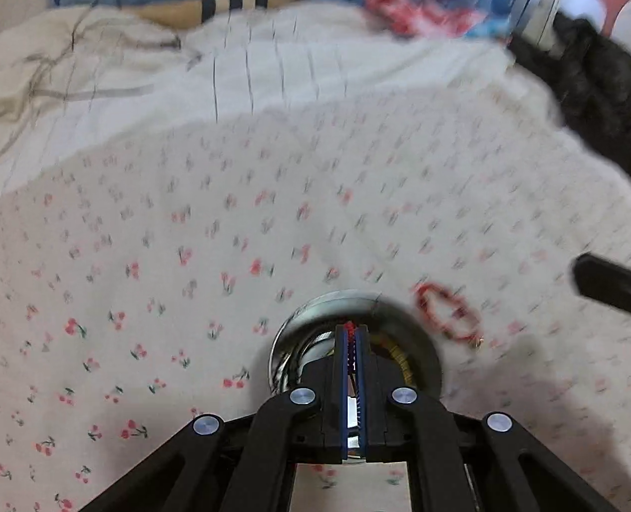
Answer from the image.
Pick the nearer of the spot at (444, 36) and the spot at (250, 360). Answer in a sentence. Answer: The spot at (250, 360) is nearer the lens.
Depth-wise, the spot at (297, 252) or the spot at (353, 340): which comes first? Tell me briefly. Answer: Should be the spot at (353, 340).
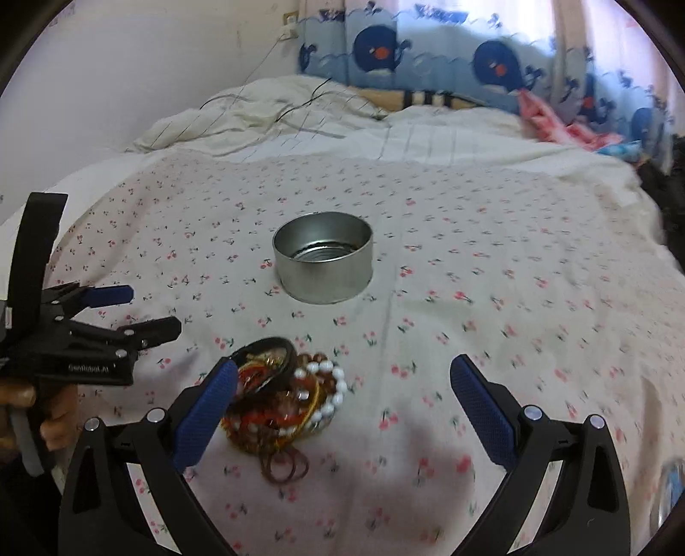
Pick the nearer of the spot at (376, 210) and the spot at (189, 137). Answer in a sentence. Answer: The spot at (376, 210) is nearer the lens.
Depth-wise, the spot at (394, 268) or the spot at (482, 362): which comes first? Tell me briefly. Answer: Should be the spot at (482, 362).
